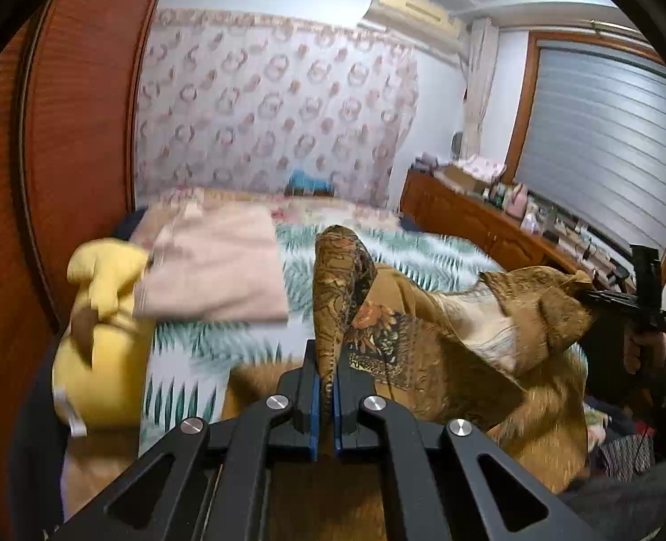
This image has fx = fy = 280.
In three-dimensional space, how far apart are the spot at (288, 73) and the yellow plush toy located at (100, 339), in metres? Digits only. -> 2.078
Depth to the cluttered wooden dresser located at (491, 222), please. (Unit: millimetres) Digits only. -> 1502
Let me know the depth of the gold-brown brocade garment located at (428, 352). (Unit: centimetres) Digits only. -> 13.7
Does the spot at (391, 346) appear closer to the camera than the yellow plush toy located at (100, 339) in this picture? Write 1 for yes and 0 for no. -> 1
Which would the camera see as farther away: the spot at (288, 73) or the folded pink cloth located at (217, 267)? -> spot at (288, 73)
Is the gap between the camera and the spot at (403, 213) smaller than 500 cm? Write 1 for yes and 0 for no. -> 1
